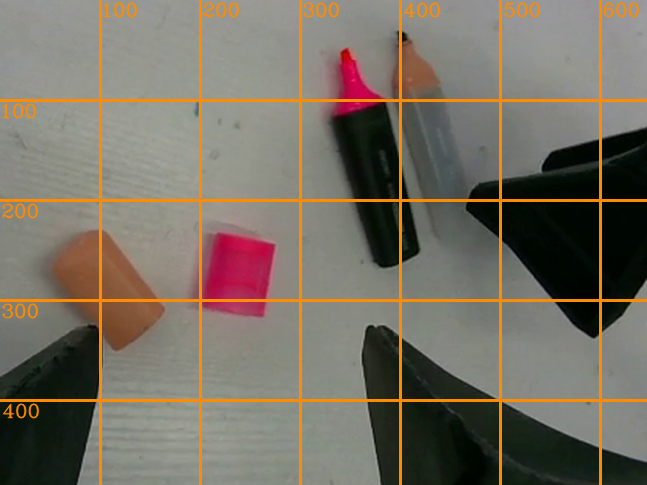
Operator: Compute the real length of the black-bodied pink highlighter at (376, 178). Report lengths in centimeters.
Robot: 10
